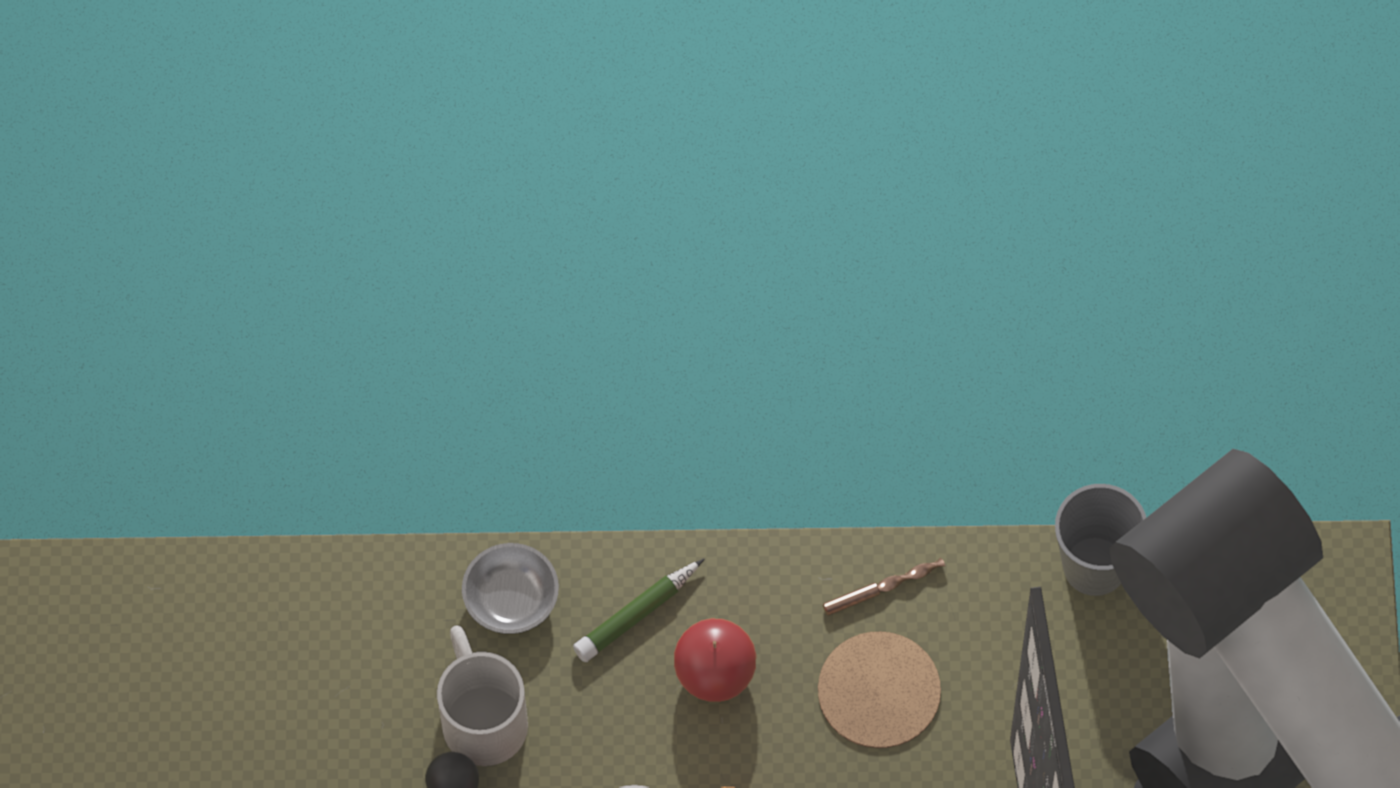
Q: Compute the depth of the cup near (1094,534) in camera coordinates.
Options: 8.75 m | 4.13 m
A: 4.13 m
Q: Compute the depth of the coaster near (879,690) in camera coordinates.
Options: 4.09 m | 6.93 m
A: 4.09 m
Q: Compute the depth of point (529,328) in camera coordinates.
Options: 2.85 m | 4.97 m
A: 4.97 m
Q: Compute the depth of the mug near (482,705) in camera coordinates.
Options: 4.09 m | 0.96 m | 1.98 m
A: 4.09 m
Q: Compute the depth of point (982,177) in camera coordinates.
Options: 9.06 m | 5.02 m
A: 5.02 m
